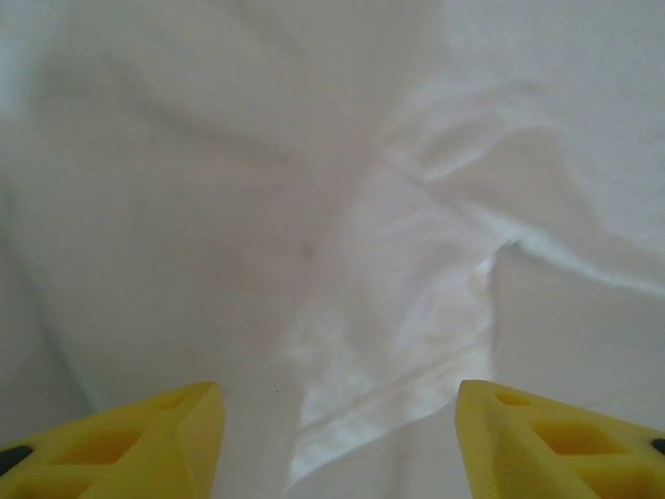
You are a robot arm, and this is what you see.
The cloth at 395,260 lies ahead of the gripper tips, along the gripper axis, by 9 cm.
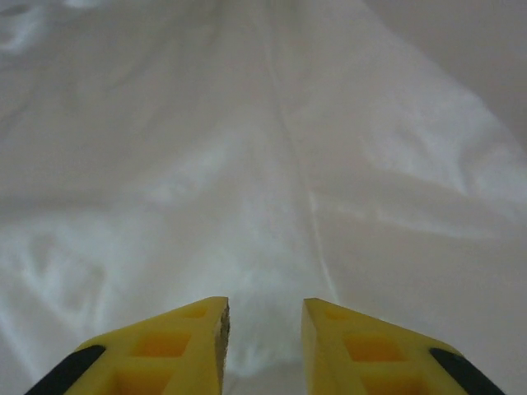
The shirt at 247,165 lies ahead of the gripper tips, along the gripper axis, by 8 cm.
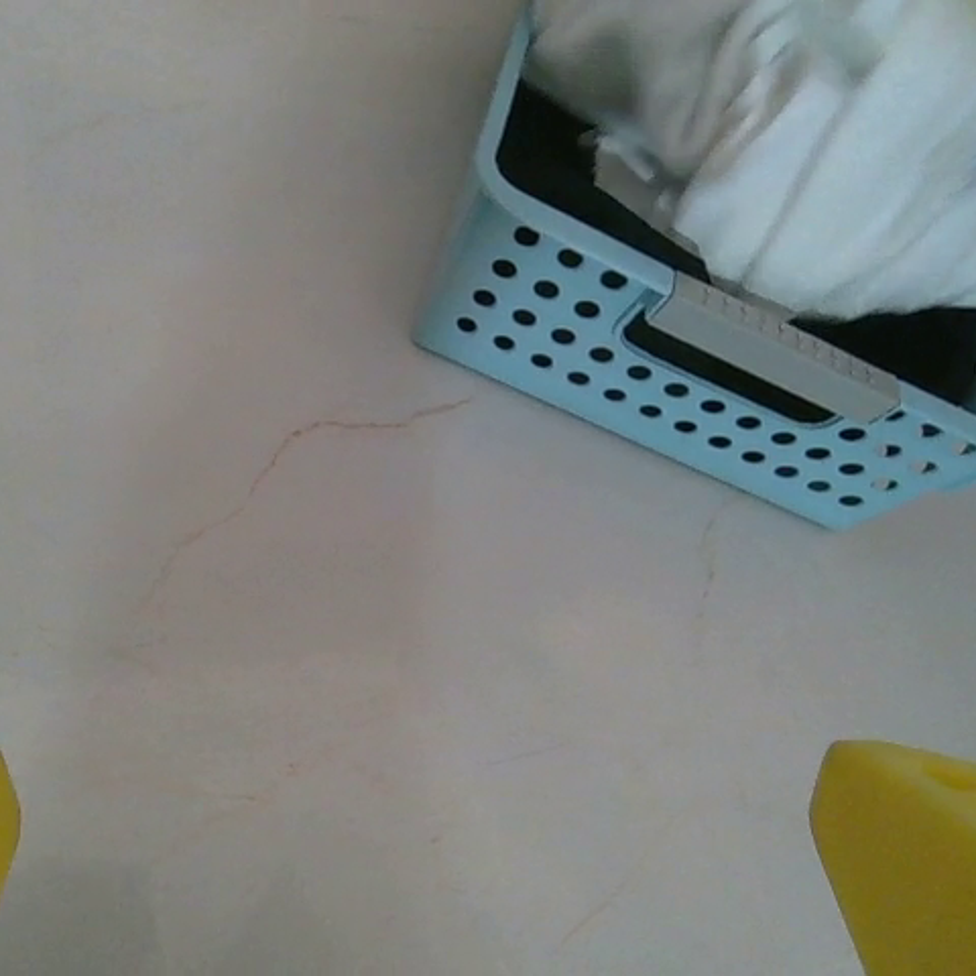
The blue basket at 704,397 lies ahead of the gripper tips, along the gripper axis, by 18 cm.
